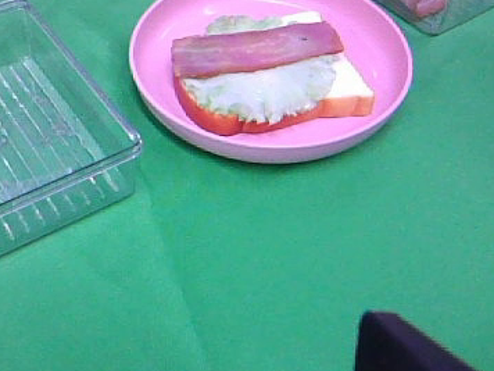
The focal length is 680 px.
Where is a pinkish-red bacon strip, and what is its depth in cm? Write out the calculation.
Position in the image: (249, 50)
Opposite edges: (172, 60), (339, 40)
Size in pixels = sqrt((339 - 172)**2 + (60 - 40)**2) = 168 px
Real size ~ 12.6 cm
Depth = focal length * real size / size in pixels = 680 * 12.6 / 168 = 51.0 cm
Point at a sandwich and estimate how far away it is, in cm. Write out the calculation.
Position in the image: (269, 74)
Opposite edges: (173, 80), (353, 65)
Size in pixels = sqrt((353 - 173)**2 + (80 - 65)**2) = 181 px
Real size ~ 13.5 cm
Depth = focal length * real size / size in pixels = 680 * 13.5 / 181 = 50.7 cm
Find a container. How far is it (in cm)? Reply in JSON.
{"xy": [14, 143], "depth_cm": 50.0}
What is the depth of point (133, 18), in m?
0.597
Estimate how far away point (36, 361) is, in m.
0.387
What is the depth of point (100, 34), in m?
0.583
